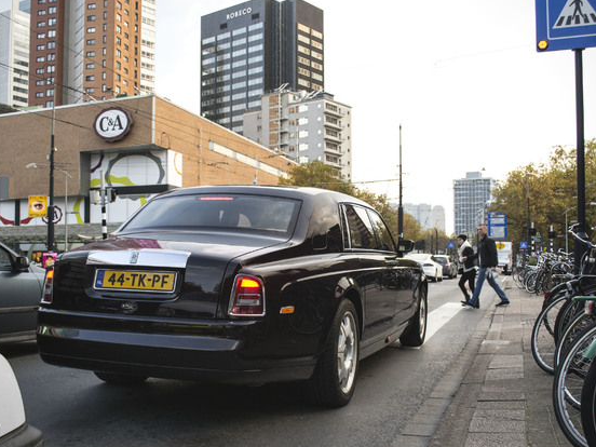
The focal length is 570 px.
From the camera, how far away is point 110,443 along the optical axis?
3270 mm

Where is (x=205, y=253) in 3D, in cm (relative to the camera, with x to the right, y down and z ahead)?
(-57, 18, 350)

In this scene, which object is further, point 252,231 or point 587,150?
point 587,150

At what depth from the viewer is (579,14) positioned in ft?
19.1

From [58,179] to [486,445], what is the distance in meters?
51.3

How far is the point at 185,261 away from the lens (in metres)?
3.44

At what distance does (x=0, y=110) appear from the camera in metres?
60.3

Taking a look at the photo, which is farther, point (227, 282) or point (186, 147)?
point (186, 147)

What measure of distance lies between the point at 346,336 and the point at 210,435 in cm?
124

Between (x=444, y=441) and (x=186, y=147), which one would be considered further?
(x=186, y=147)

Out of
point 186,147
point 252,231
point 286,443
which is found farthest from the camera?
point 186,147

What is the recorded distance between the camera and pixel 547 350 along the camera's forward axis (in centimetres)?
495

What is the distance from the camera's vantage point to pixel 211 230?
13.5 ft

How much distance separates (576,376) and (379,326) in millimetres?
2259

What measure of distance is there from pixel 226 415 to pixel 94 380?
155 cm

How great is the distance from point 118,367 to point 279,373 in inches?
37.7

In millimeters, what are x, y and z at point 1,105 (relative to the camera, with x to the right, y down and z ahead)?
(-31963, -12750, 61263)

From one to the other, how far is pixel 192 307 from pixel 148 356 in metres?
0.38

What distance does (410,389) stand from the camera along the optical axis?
192 inches

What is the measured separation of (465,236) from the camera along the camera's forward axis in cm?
1315

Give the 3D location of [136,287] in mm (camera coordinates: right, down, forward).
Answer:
(-981, 390, 3460)

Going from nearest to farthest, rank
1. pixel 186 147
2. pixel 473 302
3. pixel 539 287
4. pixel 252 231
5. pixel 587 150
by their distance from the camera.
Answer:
pixel 252 231 → pixel 473 302 → pixel 539 287 → pixel 186 147 → pixel 587 150

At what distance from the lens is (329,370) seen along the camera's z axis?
389 centimetres
